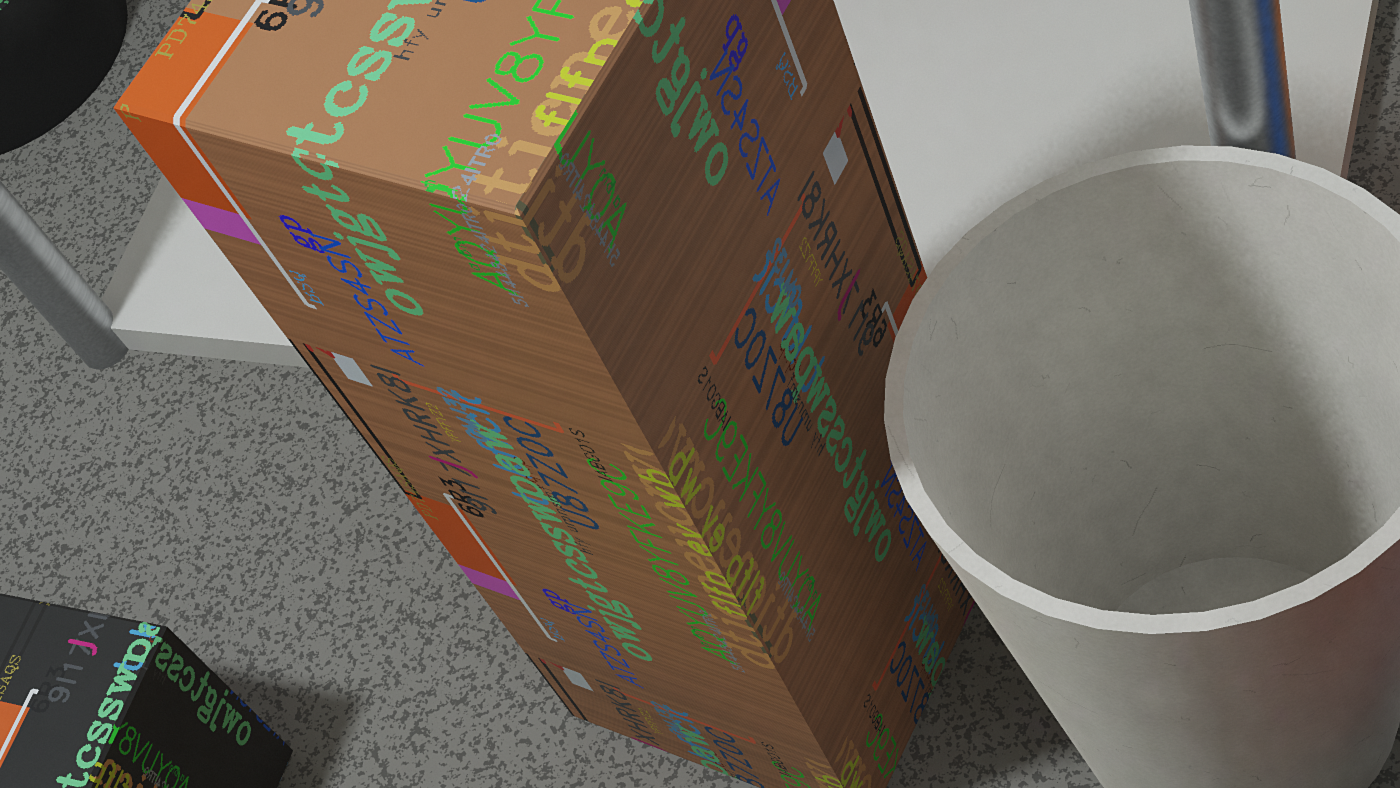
<question>Along the optical axis, what's the offset from the point at [1328, 549] to the point at [968, 218]? A rough figure will do. Reply in plain English.</question>
<answer>7 cm farther.</answer>
<question>Give the range difference of the point at [82, 59] relative to the cup seen at [1174, 460]. A rough figure will do. Reply in plain English.</question>
<answer>By about 19 cm.</answer>
<question>Checking: how far is the point at [707, 251] from my camera right now? A rough figure will do. Reply in plain English.</question>
<answer>32 cm or so.</answer>
<question>How big is the depth gap between the point at [207, 649] and the point at [1114, 490]? A rough figure will do. Reply in plain English.</question>
<answer>The point at [207, 649] sits 8 cm further back.</answer>
<question>What is the depth value of the point at [862, 372]? A rough figure will do. Reply in plain English.</question>
<answer>I'd say 38 cm.</answer>
<question>Give an estimate of the distance between the cup seen at [1174, 460] and the point at [207, 649]. A rough figure will do. Reply in plain English.</question>
<answer>Around 22 cm.</answer>
